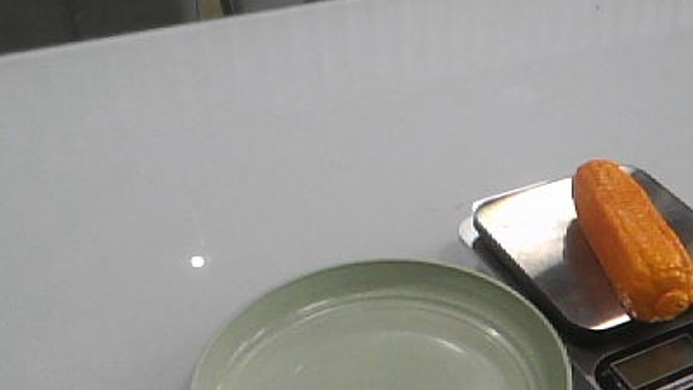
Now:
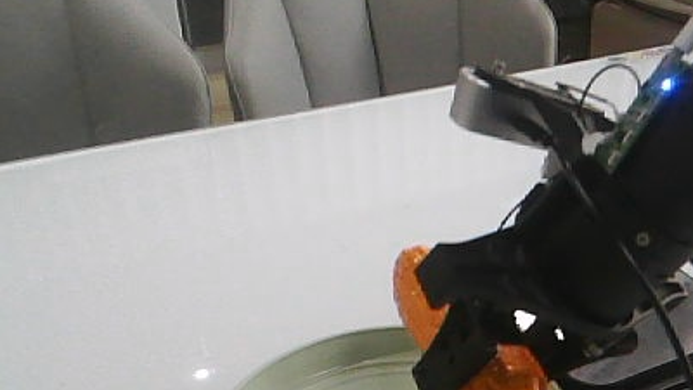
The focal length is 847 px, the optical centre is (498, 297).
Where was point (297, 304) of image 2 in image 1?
[291, 225]
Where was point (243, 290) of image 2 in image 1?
[235, 208]
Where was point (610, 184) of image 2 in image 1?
moved
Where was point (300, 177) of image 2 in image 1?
[294, 83]
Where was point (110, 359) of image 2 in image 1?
[100, 280]
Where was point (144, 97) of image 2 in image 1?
out of view
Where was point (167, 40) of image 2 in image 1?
out of view
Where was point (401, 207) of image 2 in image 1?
[399, 120]
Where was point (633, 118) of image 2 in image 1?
moved
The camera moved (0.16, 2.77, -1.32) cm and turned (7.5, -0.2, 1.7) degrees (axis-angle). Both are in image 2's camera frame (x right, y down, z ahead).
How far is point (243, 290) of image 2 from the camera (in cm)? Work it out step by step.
Same point in image 1: (235, 208)
Lens distortion: small
With the camera's turn undone = (235, 208) rotated by (-7.5, 0.2, -1.7) degrees = (239, 327)
Disparity in y = 327 - 290 = 37 px
Pixels from centre = 327 - 297 = 30 px
Depth = (focal length * move down - pixels from centre * move ahead) / disparity = (847 * 2.77 - 30 * (-1.32)) / 37 = (2346.19 - (-39.6)) / 37 = 2385.79 / 37 = 64.5 cm
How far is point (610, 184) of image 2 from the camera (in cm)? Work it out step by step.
Same point in image 1: it moved, so can't triangulate
Estimated depth ~ 33.9 cm
